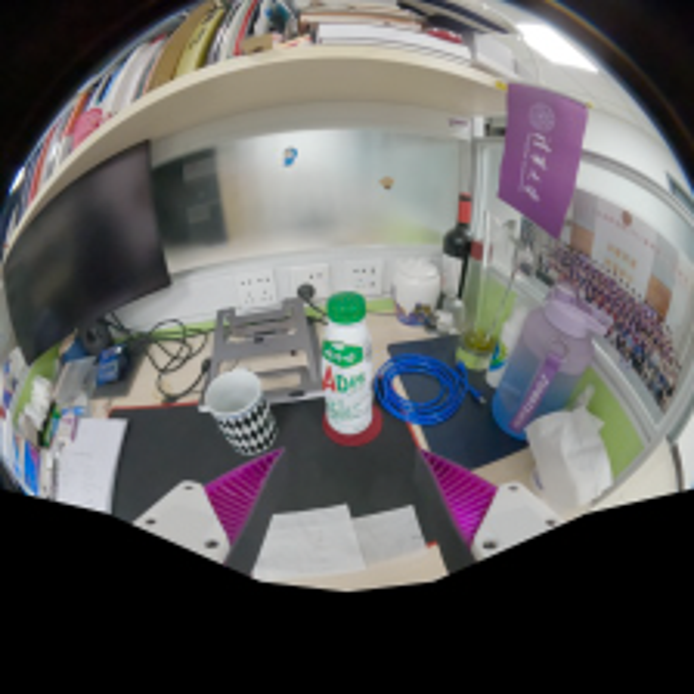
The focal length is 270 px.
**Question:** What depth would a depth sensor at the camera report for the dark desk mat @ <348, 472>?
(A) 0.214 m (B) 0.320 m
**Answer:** (B)

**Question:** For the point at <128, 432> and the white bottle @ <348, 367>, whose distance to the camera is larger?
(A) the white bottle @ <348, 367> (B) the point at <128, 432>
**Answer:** (B)

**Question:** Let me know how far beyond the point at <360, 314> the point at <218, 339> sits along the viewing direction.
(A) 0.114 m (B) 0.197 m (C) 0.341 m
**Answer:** (B)

